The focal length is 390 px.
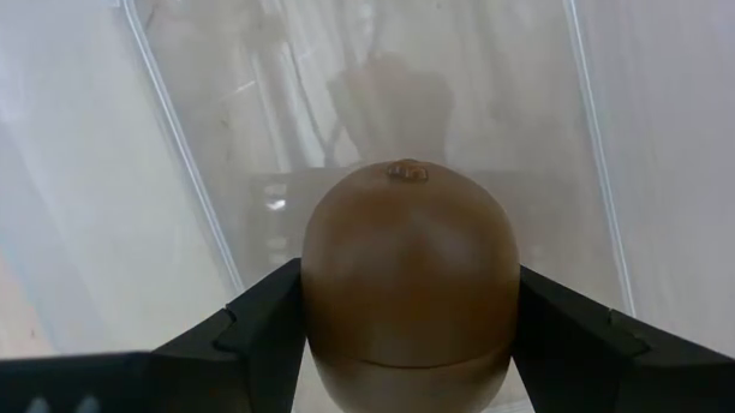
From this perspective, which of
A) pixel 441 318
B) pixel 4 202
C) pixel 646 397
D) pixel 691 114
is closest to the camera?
pixel 646 397

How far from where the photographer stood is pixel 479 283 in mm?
81

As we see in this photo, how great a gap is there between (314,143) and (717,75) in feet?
0.37

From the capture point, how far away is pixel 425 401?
0.270 feet

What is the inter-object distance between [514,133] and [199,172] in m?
0.09

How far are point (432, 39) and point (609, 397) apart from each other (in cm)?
9.2

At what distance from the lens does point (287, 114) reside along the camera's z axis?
114 mm

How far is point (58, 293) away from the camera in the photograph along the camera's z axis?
0.13m

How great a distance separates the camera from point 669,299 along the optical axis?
11.6cm

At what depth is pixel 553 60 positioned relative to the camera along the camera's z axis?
0.11 metres

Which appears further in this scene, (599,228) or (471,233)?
(599,228)

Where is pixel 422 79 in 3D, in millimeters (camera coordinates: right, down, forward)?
(15, -36, 110)

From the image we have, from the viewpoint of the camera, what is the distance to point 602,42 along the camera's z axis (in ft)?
0.34

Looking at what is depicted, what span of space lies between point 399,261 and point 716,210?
0.10 meters

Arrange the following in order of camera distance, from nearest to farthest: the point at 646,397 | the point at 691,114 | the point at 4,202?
the point at 646,397 → the point at 691,114 → the point at 4,202

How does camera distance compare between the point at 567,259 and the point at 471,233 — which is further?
the point at 567,259

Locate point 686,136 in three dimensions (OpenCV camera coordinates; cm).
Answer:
(9.0, -2.0, 10.7)

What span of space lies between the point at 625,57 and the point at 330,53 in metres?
0.08

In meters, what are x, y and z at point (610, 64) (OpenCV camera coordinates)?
(0.067, -0.039, 0.105)

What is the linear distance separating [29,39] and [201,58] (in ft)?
0.17

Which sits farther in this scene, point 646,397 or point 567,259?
point 567,259

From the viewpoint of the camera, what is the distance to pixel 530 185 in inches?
4.43

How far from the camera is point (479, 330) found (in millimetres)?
82
